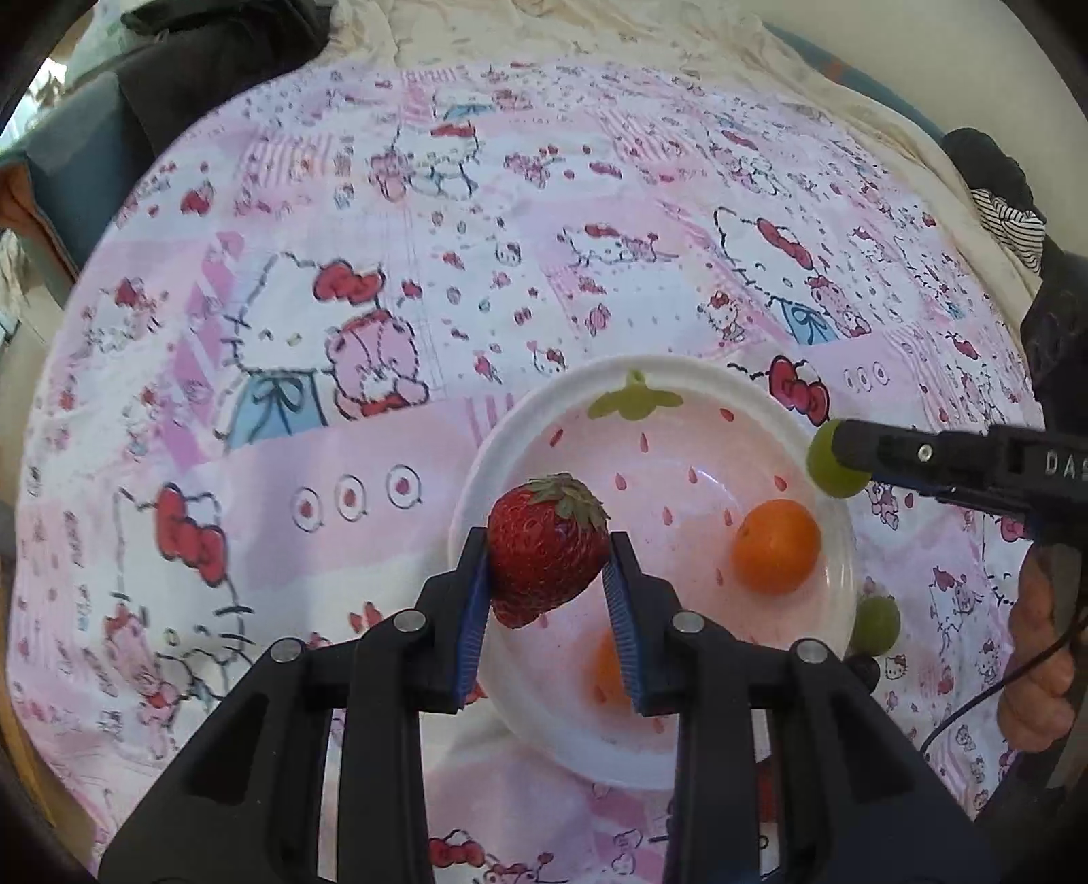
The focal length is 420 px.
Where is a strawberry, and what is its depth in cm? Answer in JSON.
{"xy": [549, 526], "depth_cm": 10.1}
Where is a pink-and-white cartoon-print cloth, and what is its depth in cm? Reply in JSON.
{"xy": [304, 324], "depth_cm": 18.5}
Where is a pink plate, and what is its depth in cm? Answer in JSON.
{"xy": [678, 477], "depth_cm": 20.3}
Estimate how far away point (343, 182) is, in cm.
24.0
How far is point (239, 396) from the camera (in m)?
0.156
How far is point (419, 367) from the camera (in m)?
0.182
